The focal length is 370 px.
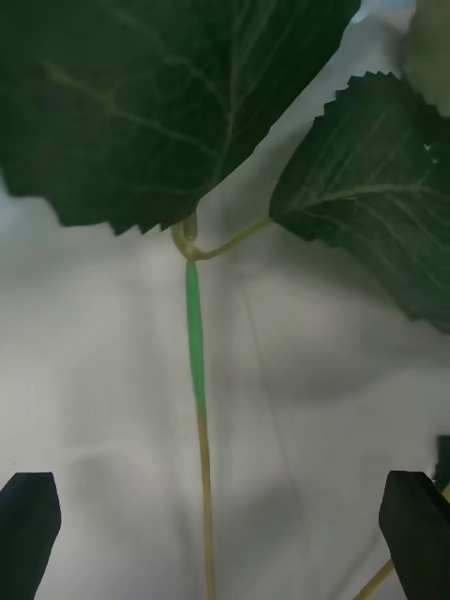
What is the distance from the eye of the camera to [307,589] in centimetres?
13.7

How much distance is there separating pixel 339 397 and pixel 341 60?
11.3 cm

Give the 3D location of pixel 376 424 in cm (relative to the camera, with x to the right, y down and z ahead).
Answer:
(5.6, 4.5, 13.3)

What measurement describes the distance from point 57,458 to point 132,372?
0.125 feet

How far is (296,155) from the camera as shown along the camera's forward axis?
9.6 centimetres

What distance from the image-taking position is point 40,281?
115 millimetres

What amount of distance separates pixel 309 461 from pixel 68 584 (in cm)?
9.4

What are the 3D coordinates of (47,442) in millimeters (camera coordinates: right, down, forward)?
(-58, 47, 120)

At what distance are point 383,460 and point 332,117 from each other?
118 millimetres

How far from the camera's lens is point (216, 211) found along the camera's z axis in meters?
0.119

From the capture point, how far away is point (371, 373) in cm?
13.1

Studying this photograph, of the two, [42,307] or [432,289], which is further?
[42,307]

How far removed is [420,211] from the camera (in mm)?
90

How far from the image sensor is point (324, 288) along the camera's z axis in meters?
0.126

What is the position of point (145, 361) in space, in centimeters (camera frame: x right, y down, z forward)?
(-2.5, 2.0, 12.1)

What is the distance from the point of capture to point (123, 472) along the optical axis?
0.406 feet

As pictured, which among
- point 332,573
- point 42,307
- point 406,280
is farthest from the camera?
point 332,573

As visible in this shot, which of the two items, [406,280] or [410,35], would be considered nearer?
[406,280]

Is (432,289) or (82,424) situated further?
(82,424)

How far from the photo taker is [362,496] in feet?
0.444

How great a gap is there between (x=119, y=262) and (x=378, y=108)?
0.086m

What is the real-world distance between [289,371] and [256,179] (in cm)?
6.6

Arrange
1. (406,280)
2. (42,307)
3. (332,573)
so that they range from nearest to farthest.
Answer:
1. (406,280)
2. (42,307)
3. (332,573)
